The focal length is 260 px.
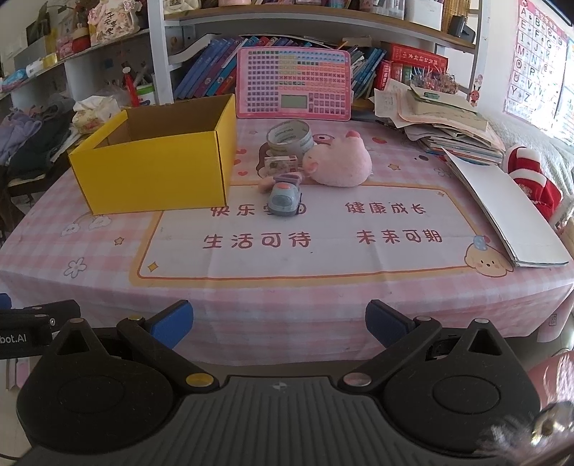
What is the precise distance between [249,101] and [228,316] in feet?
1.977

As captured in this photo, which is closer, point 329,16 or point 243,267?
point 243,267

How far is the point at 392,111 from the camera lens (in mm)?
567

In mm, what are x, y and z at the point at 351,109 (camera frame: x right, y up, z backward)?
(217, 378, -696)

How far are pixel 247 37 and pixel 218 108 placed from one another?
0.379 m

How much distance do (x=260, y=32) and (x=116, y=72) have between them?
24.27 inches

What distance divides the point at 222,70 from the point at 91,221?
0.592m

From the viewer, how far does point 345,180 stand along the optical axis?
0.404 m

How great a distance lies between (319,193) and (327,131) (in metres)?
0.288

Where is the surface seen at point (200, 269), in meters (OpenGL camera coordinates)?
(-0.089, -0.035, -0.304)

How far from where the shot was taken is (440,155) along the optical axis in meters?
0.557

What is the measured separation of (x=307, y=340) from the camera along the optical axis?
29.4 cm

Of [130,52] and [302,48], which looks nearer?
[302,48]

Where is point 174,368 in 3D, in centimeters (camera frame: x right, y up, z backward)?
(-2.7, -3.3, -6.0)

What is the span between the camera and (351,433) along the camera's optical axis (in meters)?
0.040

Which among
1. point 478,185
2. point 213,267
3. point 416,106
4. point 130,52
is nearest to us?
point 213,267

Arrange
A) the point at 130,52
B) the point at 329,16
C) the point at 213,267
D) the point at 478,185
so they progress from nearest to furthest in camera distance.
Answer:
the point at 213,267
the point at 478,185
the point at 329,16
the point at 130,52

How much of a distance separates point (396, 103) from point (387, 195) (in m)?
0.356

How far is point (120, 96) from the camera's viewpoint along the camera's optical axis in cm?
65.7

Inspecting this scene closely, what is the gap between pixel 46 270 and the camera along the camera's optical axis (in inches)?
11.50

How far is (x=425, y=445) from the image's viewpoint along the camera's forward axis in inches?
1.31

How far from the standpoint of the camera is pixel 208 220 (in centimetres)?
36.8
